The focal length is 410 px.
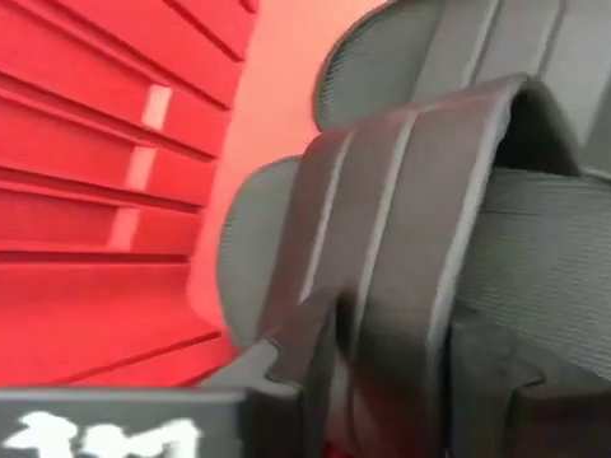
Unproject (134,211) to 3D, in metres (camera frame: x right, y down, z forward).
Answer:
(-0.085, -0.009, 0.213)

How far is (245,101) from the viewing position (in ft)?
0.841

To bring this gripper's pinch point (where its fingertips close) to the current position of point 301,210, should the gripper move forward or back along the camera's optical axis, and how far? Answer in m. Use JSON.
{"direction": "forward", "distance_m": 0.027}

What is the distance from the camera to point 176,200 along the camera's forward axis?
0.236 meters

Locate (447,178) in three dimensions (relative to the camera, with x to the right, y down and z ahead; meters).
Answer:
(0.031, -0.011, 0.089)

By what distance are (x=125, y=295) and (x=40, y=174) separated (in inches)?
2.56

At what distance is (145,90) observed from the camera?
20.7cm

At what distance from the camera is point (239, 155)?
25.3 centimetres

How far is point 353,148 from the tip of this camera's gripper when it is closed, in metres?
0.044

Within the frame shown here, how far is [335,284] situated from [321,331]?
37mm

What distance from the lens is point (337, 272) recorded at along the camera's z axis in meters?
0.111

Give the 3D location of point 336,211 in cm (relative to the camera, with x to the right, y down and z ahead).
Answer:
(0.9, -0.5, 11.8)

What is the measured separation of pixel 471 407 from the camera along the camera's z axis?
0.231 ft

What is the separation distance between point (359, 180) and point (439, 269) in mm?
38

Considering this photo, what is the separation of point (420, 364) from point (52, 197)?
6.28 inches

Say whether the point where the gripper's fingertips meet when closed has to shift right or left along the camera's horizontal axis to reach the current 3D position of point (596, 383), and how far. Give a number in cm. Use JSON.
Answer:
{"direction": "right", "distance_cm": 2.3}

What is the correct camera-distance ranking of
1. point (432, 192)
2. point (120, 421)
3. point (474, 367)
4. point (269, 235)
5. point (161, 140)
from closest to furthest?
point (120, 421)
point (474, 367)
point (432, 192)
point (269, 235)
point (161, 140)

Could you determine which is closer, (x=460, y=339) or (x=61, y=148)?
(x=460, y=339)

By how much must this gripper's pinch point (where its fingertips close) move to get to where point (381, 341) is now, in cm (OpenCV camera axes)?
(-0.1, 0.6, -1.6)

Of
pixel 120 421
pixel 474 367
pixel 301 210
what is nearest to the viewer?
pixel 120 421

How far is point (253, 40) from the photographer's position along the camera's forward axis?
25.7cm

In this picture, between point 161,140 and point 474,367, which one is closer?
point 474,367

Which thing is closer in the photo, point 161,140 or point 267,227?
point 267,227

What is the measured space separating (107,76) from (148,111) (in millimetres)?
26

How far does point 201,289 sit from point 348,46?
156 mm

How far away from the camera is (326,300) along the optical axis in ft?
0.303

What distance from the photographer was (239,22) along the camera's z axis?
0.248 metres
